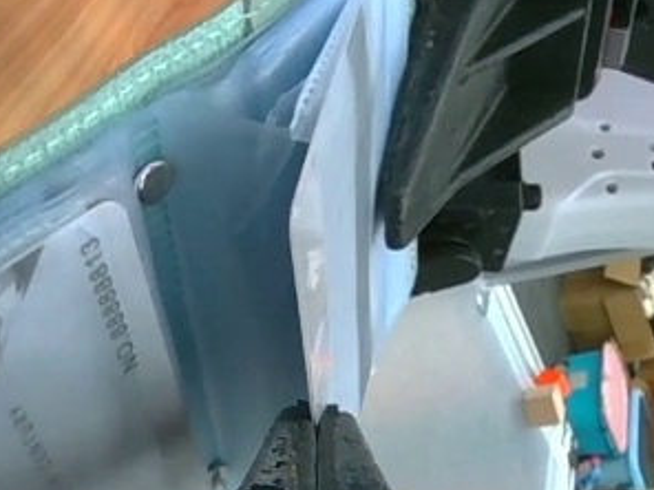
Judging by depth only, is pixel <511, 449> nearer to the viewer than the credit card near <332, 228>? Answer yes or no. No.
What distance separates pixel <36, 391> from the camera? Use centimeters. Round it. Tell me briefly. Pixel <36, 391> lies at roughly 11 cm from the camera.
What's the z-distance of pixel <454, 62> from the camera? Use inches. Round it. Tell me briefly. The camera sees pixel <454, 62> at a depth of 7 in.
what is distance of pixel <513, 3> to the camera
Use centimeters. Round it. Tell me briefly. The camera sees pixel <513, 3> at a depth of 22 cm.
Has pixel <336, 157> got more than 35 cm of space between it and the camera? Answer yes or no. No.
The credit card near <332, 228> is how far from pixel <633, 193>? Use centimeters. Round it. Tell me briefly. The credit card near <332, 228> lies at a distance from pixel <633, 193> of about 33 cm.
